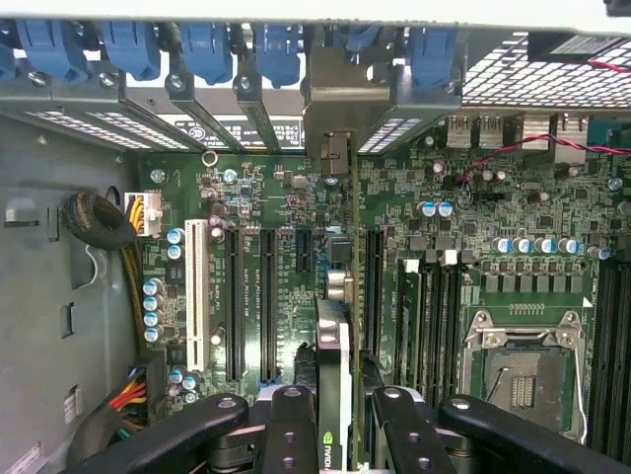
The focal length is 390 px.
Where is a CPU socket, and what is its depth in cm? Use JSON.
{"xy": [524, 370], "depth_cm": 23.6}
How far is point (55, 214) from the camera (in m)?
0.160
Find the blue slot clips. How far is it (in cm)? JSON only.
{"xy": [207, 49], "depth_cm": 10.1}
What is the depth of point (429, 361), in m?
0.234
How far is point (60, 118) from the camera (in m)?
0.137
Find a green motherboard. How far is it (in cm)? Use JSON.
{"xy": [464, 248], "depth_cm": 23.1}
